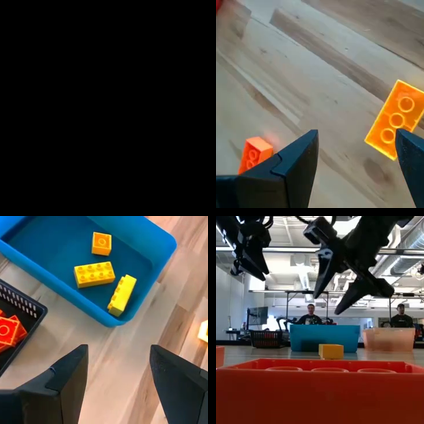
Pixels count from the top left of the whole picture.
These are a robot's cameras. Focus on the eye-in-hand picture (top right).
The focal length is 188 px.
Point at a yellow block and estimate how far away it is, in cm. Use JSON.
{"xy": [398, 119], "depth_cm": 16.2}
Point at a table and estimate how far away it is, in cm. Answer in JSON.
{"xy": [327, 75], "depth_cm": 21.2}
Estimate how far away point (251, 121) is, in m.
0.270
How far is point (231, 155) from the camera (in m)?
0.294
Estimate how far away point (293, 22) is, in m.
0.230
